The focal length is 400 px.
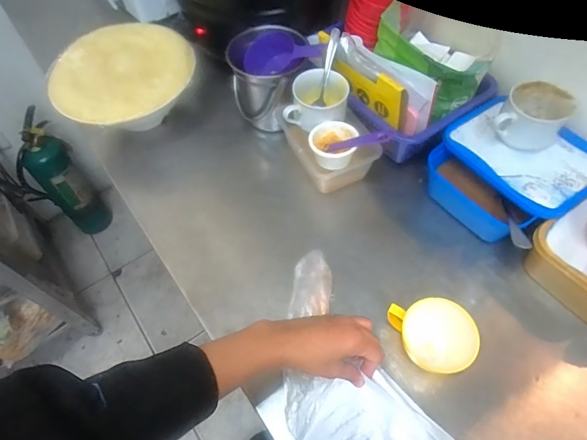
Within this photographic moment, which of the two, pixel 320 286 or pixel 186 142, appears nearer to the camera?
pixel 320 286

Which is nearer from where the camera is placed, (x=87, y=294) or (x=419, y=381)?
(x=419, y=381)

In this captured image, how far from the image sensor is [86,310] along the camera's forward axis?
1.385m

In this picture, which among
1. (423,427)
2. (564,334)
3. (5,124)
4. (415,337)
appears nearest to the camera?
(423,427)

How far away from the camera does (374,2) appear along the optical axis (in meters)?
0.655

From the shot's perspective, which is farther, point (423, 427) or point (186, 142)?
point (186, 142)

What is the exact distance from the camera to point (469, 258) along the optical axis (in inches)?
22.90

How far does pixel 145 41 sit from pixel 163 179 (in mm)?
251

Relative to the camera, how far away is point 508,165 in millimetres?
575

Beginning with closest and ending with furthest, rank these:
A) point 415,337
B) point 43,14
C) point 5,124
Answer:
point 415,337, point 43,14, point 5,124

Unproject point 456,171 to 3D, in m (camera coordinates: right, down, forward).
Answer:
(0.256, -0.076, 0.628)

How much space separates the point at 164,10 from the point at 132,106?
0.381 m

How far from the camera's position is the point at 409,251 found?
0.584 metres

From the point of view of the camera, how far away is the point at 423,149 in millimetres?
664

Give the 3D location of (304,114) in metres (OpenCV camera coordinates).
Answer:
(0.017, -0.159, 0.599)

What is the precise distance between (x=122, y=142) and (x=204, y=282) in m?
0.334

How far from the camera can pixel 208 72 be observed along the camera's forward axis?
2.777ft

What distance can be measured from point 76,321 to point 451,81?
3.957ft

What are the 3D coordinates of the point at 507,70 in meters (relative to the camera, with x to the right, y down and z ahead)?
(0.337, -0.235, 0.628)

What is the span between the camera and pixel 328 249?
58.7cm

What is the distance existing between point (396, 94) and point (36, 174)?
3.910ft

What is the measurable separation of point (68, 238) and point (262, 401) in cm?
135.9

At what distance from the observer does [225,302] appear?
56.4 cm
